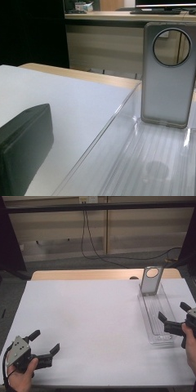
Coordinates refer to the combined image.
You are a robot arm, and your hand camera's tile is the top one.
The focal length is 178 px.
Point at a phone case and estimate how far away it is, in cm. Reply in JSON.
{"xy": [171, 74], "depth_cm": 26.6}
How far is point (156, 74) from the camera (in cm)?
27.3
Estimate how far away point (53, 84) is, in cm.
46.6
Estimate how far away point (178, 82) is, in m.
0.27
